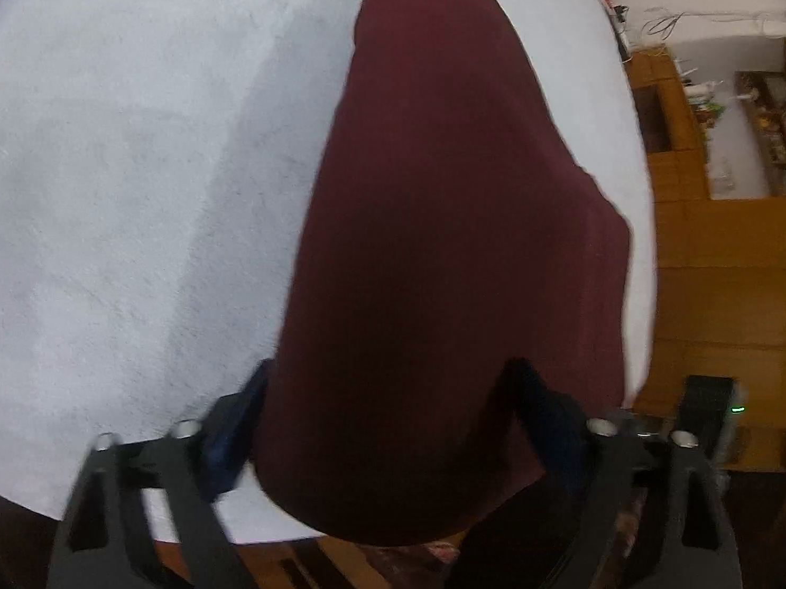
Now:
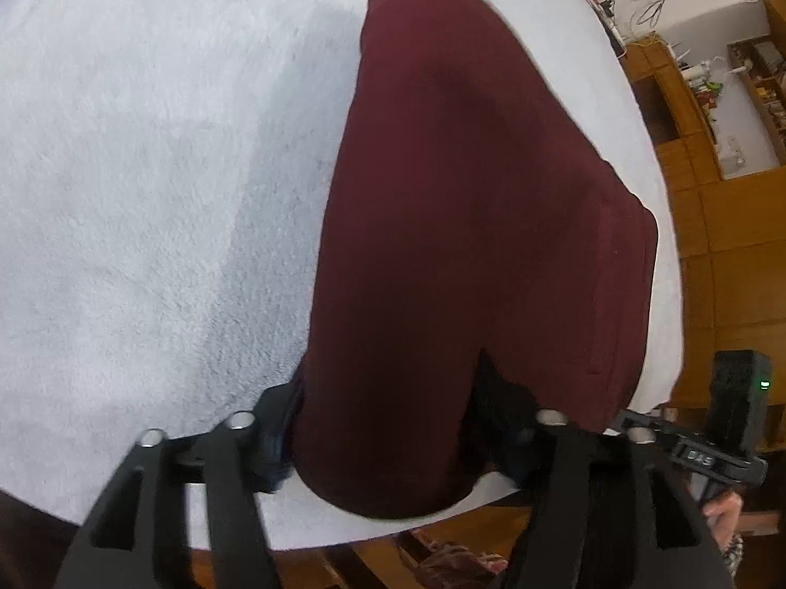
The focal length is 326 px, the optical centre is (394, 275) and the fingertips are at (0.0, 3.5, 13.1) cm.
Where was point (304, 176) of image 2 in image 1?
[272, 178]
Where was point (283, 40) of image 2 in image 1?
[269, 18]
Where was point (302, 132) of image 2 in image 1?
[274, 127]
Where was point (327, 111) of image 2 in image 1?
[305, 103]
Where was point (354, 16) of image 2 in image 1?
out of view
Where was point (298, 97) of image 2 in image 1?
[276, 85]
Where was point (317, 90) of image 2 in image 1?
[298, 77]
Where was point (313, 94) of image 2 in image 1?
[292, 83]
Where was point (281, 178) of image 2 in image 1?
[247, 179]
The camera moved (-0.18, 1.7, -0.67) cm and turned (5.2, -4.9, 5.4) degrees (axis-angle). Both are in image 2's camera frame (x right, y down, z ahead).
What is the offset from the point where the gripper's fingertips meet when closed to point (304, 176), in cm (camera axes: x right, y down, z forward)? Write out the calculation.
Same point in image 1: (272, 178)
Lens distortion: small
With the camera's turn undone = (272, 178) rotated by (-5.2, 4.9, -5.4) degrees = (298, 222)
Shift in y = 222 - 176 = 46 px
Pixels from centre = 222 - 275 = -53 px
Depth = (focal length * move down - pixels from centre * move ahead) / shift = (326 * 1.7 - (-53) * (-0.67)) / 46 = (554.2 - 35.51) / 46 = 518.69 / 46 = 11.3 cm
Right of the camera ~ -3.3 cm
Down from the camera ~ -3.6 cm
Offset = (right, down, depth) - fingertips = (-3.3, -3.6, 11.3) - (0.0, 3.5, 13.1) = (-3.3, -7.1, -1.8) cm
Between the fingers? no
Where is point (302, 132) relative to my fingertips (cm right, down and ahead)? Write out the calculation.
Same point in image 1: (274, 127)
Lens distortion: noticeable, but triangulation still works here
With the camera's turn undone = (274, 127) rotated by (-5.2, 4.9, -5.4) degrees = (297, 175)
Shift in y = 175 - 132 = 43 px
Pixels from centre = 175 - 275 = -100 px
Depth = (focal length * move down - pixels from centre * move ahead) / shift = (326 * 1.7 - (-100) * (-0.67)) / 43 = (554.2 - 67) / 43 = 487.2 / 43 = 11.3 cm
Right of the camera ~ -3.5 cm
Down from the camera ~ -5.5 cm
Offset = (right, down, depth) - fingertips = (-3.5, -5.5, 11.3) - (0.0, 3.5, 13.1) = (-3.5, -9.0, -1.8) cm
Between the fingers? no
